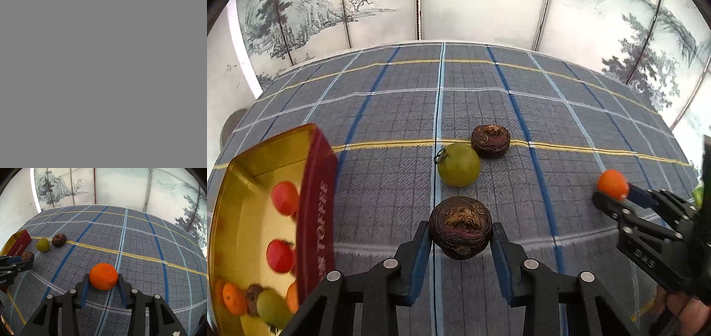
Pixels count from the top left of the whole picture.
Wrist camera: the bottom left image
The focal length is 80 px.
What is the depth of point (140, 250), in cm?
16.6
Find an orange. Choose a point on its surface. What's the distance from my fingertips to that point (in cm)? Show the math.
Where the fingertips would meet: at (103, 277), depth ≈ 12.9 cm
Orange: at (103, 276), depth ≈ 9.8 cm
Ahead = object depth − fingertip depth = 9.8 − 12.9 = -3.1 cm
Right of the fingertips ≈ 0.0 cm
Down from the fingertips ≈ -1.1 cm
Straight-line distance = √(ahead² + right² + down²) = √((-3.1)² + 0.0² + (-1.1)²) = 3.3 cm
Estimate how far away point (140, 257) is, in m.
0.15
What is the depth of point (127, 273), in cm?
13.1
